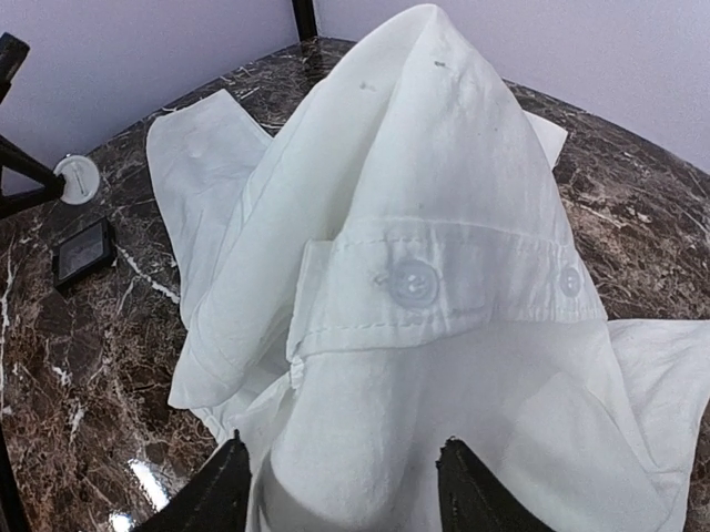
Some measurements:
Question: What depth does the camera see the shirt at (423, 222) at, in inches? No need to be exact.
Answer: 4 inches

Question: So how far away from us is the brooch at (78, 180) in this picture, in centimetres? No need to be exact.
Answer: 25 centimetres

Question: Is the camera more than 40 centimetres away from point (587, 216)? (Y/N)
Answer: N

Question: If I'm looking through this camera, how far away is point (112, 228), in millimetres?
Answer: 348 millimetres

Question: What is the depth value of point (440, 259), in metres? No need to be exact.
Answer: 0.09 metres

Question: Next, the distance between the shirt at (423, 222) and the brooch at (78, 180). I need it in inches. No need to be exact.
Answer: 11 inches

